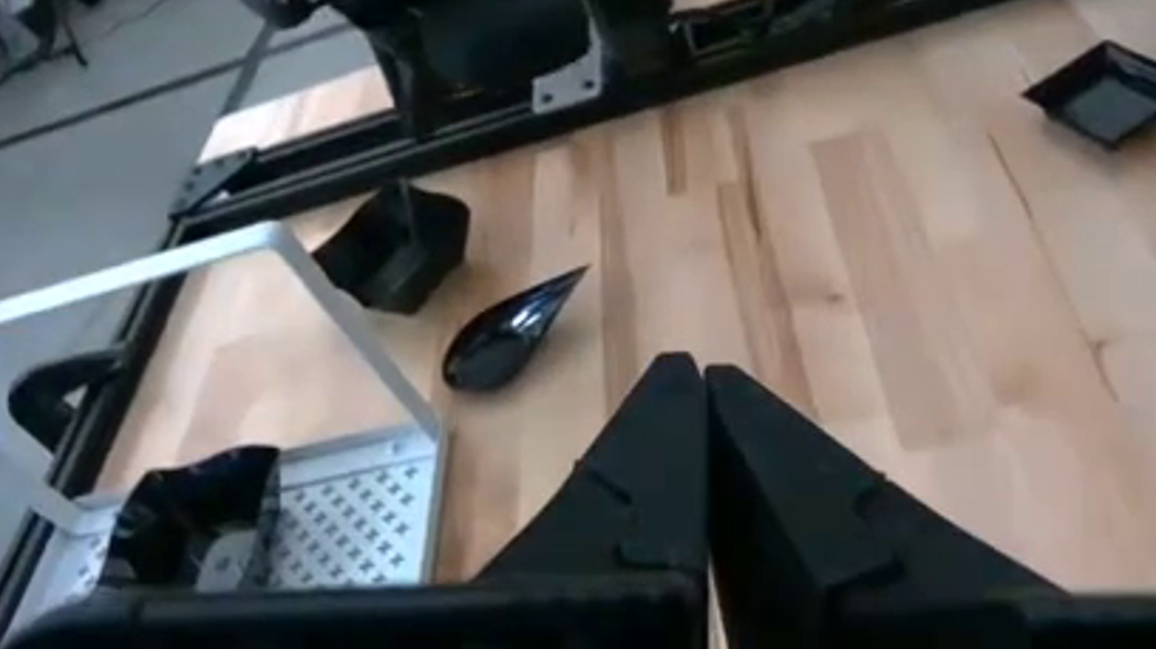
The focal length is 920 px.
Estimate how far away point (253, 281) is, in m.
0.62
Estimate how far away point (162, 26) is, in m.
3.40
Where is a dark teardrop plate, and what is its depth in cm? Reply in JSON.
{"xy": [491, 350], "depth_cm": 48.3}
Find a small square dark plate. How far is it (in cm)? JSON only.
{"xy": [1114, 92], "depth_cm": 47.8}
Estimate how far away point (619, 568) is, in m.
0.06
